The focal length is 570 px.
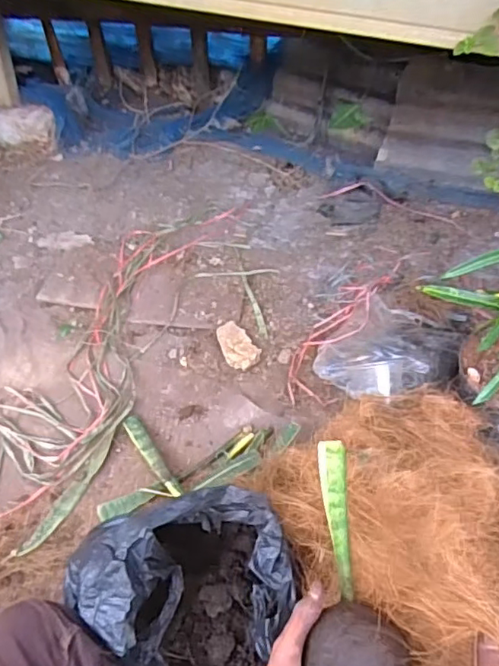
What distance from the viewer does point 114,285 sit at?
3.621 ft

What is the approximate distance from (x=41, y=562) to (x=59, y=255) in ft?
2.10

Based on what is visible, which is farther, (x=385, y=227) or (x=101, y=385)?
(x=385, y=227)

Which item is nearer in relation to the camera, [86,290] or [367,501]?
[367,501]

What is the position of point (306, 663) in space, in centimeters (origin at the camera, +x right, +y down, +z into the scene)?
(4.5, 25.7, 44.0)

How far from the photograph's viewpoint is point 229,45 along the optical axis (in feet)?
4.67

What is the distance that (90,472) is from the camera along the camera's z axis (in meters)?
0.85

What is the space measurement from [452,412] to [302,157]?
82.1 centimetres

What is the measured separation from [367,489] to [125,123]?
1234 millimetres

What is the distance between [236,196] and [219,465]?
0.69 m

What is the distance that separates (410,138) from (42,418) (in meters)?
0.95

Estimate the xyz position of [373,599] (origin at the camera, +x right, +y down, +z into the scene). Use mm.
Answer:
(102, 221, 472)

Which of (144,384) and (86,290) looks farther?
(86,290)

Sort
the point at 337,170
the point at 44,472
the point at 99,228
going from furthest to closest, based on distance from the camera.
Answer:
the point at 337,170 → the point at 99,228 → the point at 44,472

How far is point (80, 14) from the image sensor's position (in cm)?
150.1

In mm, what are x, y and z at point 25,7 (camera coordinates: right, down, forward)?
(-587, -852, 1510)

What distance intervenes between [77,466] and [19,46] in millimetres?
1276

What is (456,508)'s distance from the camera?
620 millimetres

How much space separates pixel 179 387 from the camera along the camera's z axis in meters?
0.96

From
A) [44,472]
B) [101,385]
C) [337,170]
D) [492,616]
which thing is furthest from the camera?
[337,170]

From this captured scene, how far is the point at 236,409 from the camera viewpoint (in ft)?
3.06

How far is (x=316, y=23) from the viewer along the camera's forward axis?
2.226 ft

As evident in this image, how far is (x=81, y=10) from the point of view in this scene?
1487 mm
